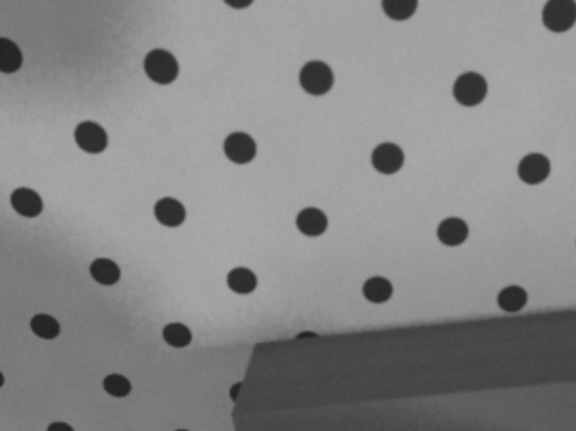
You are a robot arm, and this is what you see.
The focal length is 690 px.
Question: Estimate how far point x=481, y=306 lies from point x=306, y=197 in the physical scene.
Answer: 3.3 centimeters.

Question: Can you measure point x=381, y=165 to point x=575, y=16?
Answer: 3.3 centimeters.

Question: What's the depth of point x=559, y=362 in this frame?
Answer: 9.3 centimeters.

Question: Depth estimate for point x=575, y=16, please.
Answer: 9.0 centimeters.

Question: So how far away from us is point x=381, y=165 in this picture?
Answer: 10.1 centimeters.

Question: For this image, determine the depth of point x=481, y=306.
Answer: 10.7 centimeters.

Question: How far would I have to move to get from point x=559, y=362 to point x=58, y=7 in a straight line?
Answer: 8.5 centimeters.

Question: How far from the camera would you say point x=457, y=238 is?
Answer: 10.3 centimeters.

